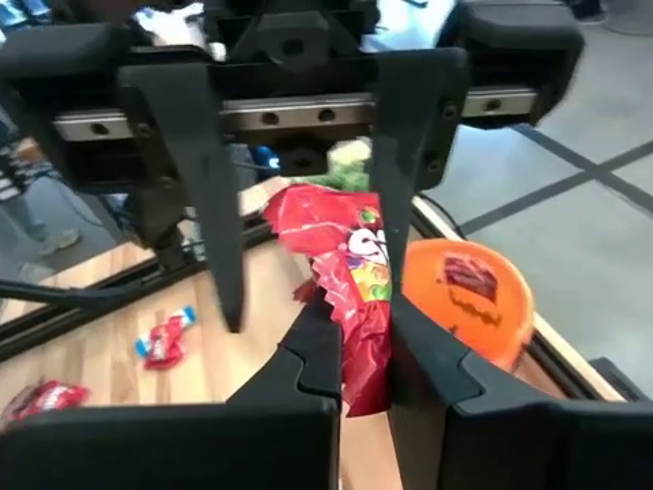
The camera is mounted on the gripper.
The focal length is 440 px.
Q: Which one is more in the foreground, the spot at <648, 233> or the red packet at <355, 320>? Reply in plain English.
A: The red packet at <355, 320> is closest.
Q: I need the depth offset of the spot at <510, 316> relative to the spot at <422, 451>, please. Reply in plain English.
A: The gap is 0.343 m.
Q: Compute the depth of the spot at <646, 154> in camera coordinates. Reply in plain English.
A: That's 1.883 m.
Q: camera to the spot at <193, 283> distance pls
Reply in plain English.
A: I'd estimate 0.732 m.
